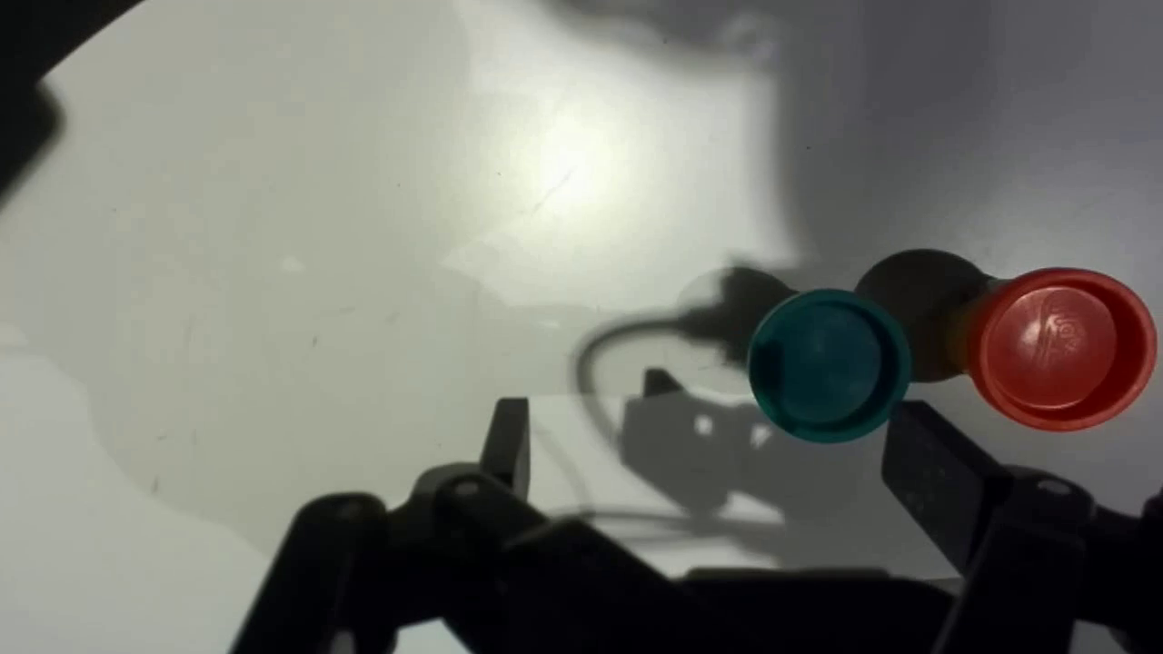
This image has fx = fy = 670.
### Does the teal pot at x=829, y=366 surpass 2.5 cm in width? True or false?
True.

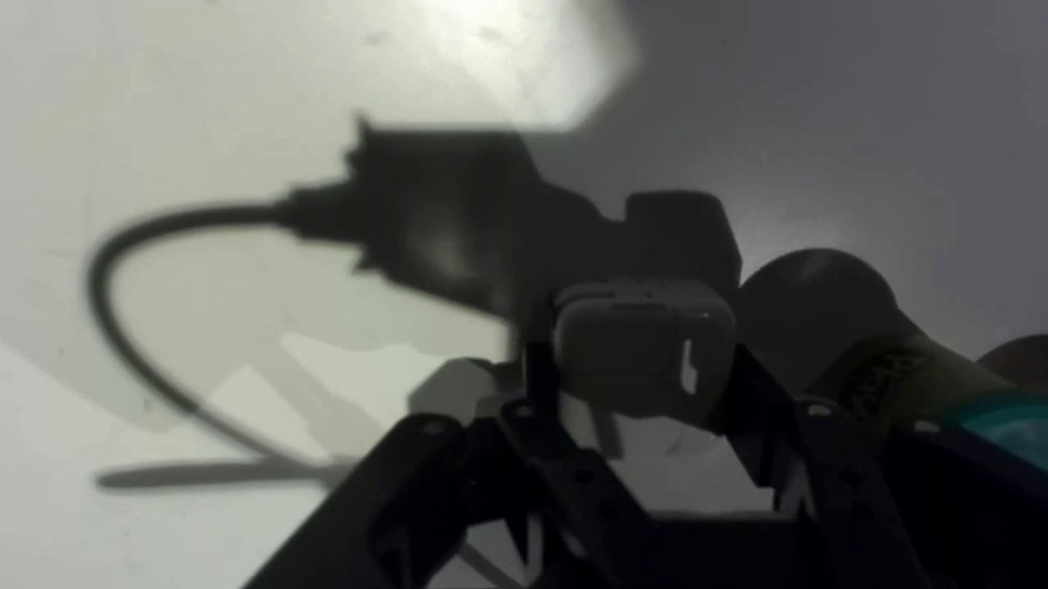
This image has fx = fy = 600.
### Does the small white container surpass 2.9 cm in width? True or false?
True.

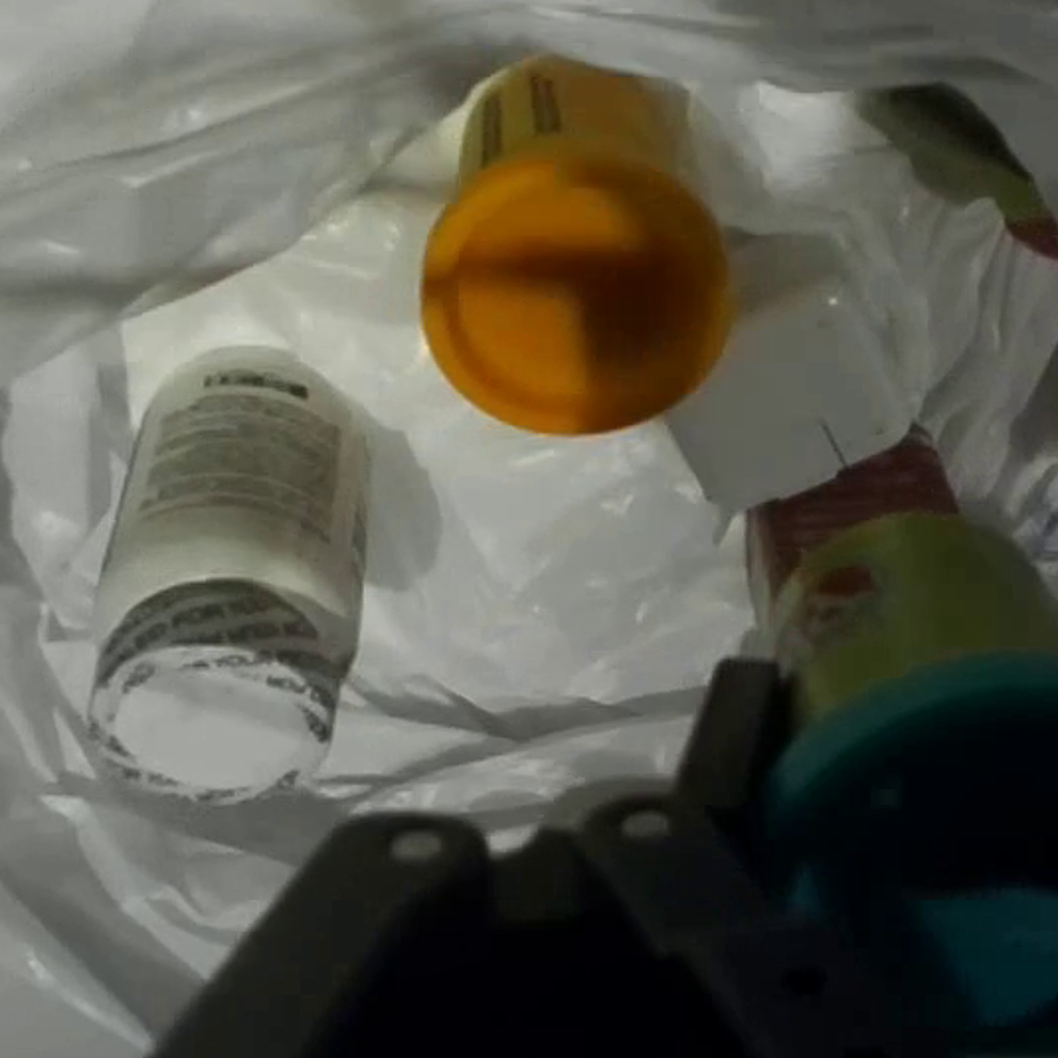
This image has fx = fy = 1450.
### Does the white bottle surpass 9.7 cm in width? True or false?
False.

